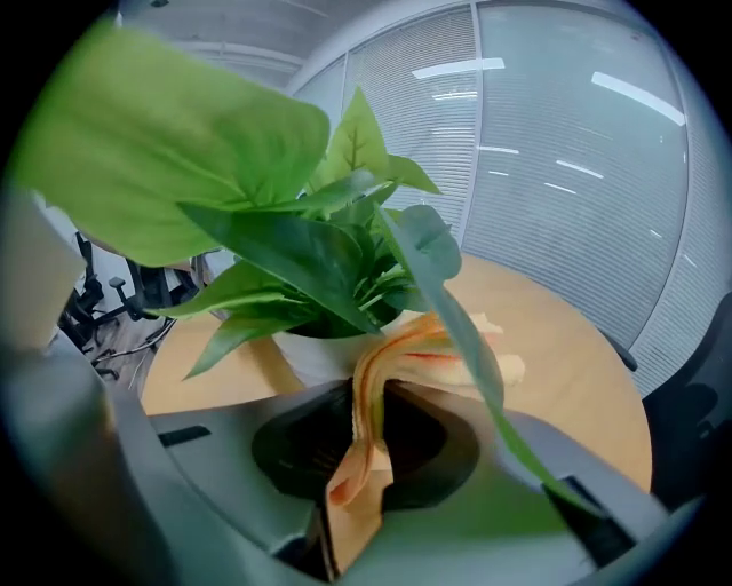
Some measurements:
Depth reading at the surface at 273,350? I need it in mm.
204 millimetres
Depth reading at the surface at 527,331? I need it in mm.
261 millimetres
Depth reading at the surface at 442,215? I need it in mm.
856 millimetres
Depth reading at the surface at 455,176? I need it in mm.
735 millimetres
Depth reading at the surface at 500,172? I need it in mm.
587 millimetres
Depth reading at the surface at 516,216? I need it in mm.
609 millimetres
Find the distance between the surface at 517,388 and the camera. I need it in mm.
162 millimetres
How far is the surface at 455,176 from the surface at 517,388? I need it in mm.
950 millimetres
